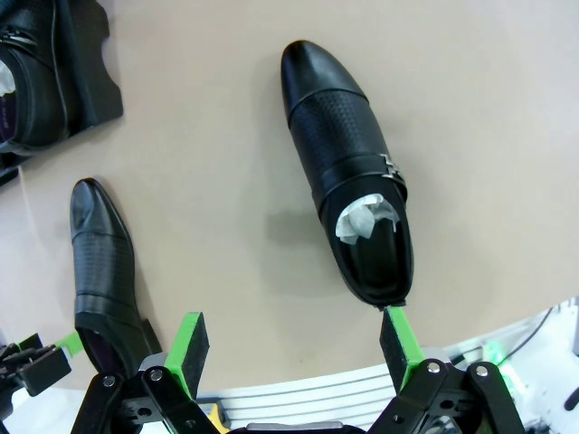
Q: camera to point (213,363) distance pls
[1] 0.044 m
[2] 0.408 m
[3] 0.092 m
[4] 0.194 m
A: [2] 0.408 m
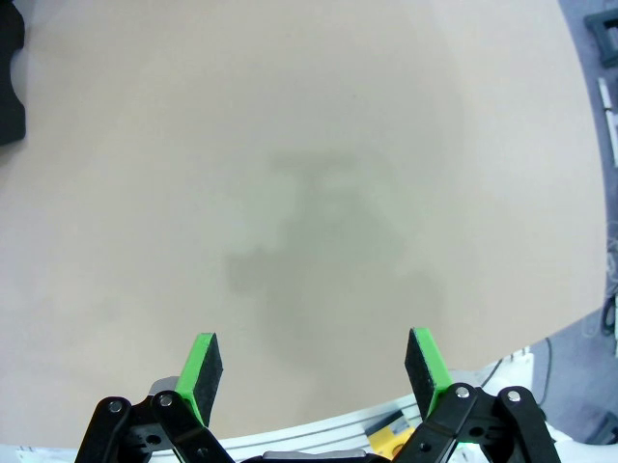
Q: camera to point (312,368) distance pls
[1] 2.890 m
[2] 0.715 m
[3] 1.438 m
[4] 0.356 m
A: [4] 0.356 m
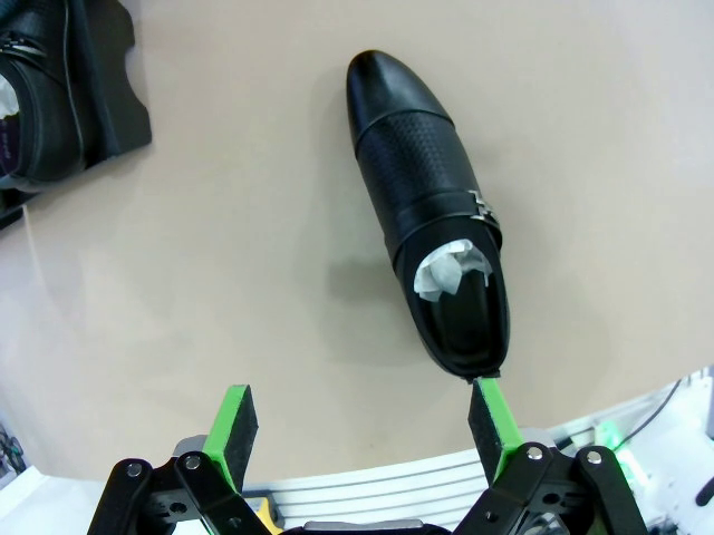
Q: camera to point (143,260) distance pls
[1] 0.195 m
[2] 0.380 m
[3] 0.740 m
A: [2] 0.380 m
